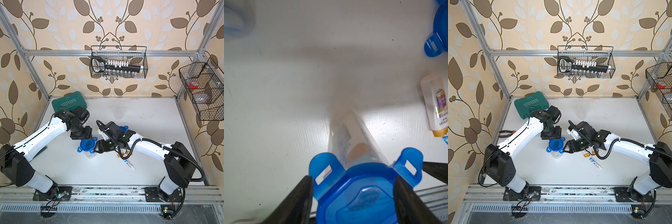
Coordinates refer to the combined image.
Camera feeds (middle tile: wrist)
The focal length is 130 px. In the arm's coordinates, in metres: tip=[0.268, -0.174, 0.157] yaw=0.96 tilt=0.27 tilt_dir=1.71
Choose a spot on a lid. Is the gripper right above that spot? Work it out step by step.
Lid: pixel (360, 190)
Where the gripper would land: (353, 182)
Offset right in the image: about 0.006 m
Offset up in the image: about -0.007 m
Image right, in the arm's axes = (cos(yaw), sin(yaw)) = (cos(0.96), sin(0.96)) = (0.574, 0.819)
Image up, in the arm's axes = (-sin(yaw), cos(yaw)) = (-0.819, 0.574)
Move = offset right * image right + offset up * image up = 0.006 * (0.574, 0.819) + (-0.007) * (-0.819, 0.574) = (0.009, 0.001) m
New position = tip + move = (0.268, -0.174) + (0.009, 0.001) = (0.277, -0.173) m
Length of the move = sqrt(0.009^2 + 0.001^2) = 0.009 m
Lined up (within 0.02 m)? 0.009 < 0.02, so yes
